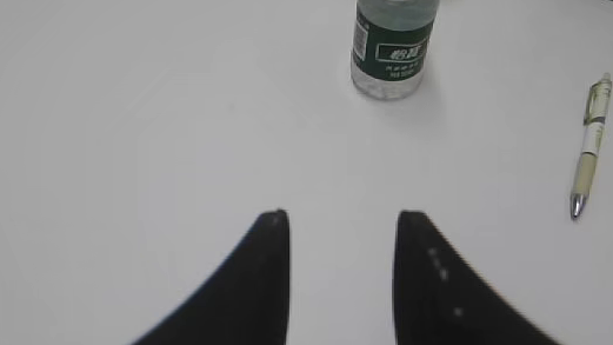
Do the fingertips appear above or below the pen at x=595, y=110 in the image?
below
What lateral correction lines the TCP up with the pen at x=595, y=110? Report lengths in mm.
197 millimeters to the right
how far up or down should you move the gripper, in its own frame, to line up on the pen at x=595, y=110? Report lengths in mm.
91 millimeters down
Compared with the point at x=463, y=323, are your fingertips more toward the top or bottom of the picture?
top
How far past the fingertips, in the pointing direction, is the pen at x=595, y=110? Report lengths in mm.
309 millimeters
